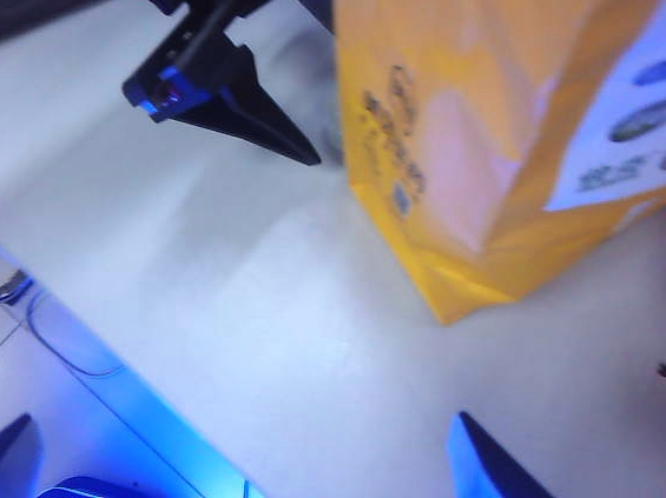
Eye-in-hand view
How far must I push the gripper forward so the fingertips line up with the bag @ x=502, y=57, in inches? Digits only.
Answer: 2.3
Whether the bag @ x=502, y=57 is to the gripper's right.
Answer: Yep
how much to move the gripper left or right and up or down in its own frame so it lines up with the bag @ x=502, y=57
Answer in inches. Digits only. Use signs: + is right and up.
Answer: 2.1, 1.9
